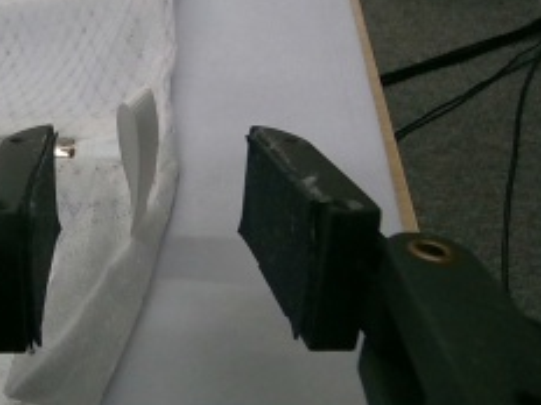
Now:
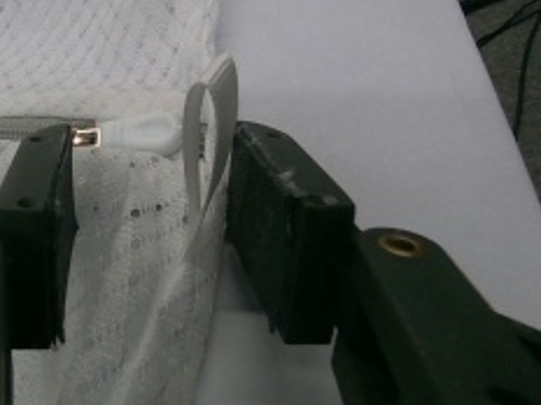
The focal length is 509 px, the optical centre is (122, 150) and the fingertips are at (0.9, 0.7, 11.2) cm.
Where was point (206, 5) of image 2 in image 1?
[165, 53]
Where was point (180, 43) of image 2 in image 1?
[145, 81]
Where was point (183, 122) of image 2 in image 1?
[119, 135]
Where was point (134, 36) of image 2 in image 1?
[110, 75]
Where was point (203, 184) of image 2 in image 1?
[154, 188]
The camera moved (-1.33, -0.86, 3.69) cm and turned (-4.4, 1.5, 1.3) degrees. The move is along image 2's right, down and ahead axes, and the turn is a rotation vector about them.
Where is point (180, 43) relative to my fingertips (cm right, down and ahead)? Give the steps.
In image 1: (145, 81)
Lens distortion: small
Without the rotation = (145, 81) rotated by (4.4, -1.5, -1.3) degrees = (130, 40)
Shift in x = 130 − 180 = -50 px
Pixels from centre = 130 − 122 = 8 px
Depth = (focal length × move right − pixels from centre × move ahead) / shift = (509 × (-1.33) − 8 × 3.69) / (-50) = (-676.97 − 29.52) / (-50) = -706.49 / (-50) = 14.1 cm
Right of the camera = (x − centre x) × depth / focal length = (180 − 122) × 14.1 / 509 = 1.6 cm
Down from the camera = (y − centre y) × depth / focal length = (43 − 150) × 14.1 / 509 = -3.0 cm
Offset = (right, down, depth) − fingertips = (1.6, -3.0, 14.1) − (0.9, 0.7, 11.2) = (0.7, -3.7, 2.9) cm
Between the fingers? no
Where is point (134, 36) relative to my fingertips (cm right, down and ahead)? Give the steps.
In image 1: (110, 75)
Lens distortion: small
Without the rotation = (110, 75) rotated by (4.4, -1.5, -1.3) degrees = (94, 35)
Shift in x = 94 − 134 = -40 px
Pixels from centre = 94 − 122 = -28 px
Depth = (focal length × move right − pixels from centre × move ahead) / shift = (509 × (-1.33) − (-28) × 3.69) / (-40) = (-676.97 − (-103.32)) / (-40) = -573.65 / (-40) = 14.3 cm
Right of the camera = (x − centre x) × depth / focal length = (134 − 122) × 14.3 / 509 = 0.3 cm
Down from the camera = (y − centre y) × depth / focal length = (36 − 150) × 14.3 / 509 = -3.2 cm
Offset = (right, down, depth) − fingertips = (0.3, -3.2, 14.3) − (0.9, 0.7, 11.2) = (-0.6, -3.9, 3.1) cm
Between the fingers? no
